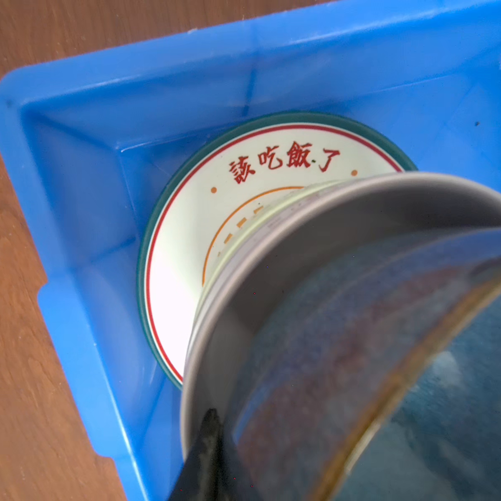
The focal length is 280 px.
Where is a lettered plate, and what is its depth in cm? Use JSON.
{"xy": [179, 244], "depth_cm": 18.0}
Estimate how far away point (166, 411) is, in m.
0.19
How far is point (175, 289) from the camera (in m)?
0.19
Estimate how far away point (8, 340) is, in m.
0.23
